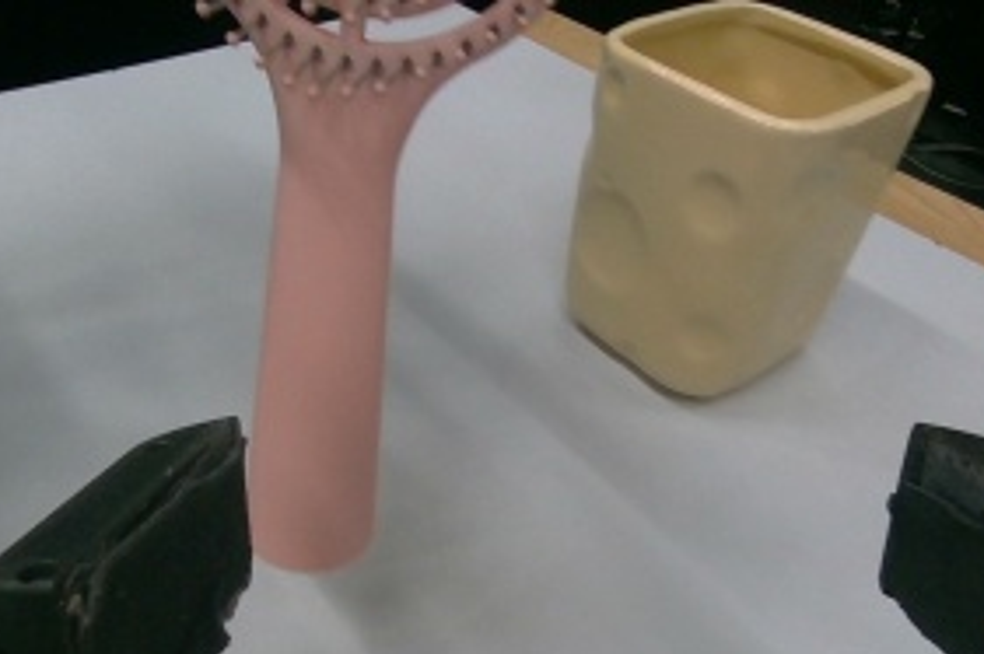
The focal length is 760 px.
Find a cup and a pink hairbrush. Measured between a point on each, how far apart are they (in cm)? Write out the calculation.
Cup: at (723, 68), depth ≈ 27.8 cm
Pink hairbrush: at (334, 306), depth ≈ 15.9 cm
Offset in the image plane ≈ 15.8 cm
Depth offset = 27.8 - 15.9 = 11.9 cm
Total distance = √(offset in the image plane² + depth offset²) = √(15.8² + 11.9²) = 19.8 cm
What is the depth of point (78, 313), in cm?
30.1
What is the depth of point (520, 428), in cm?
27.1
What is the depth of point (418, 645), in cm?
21.3
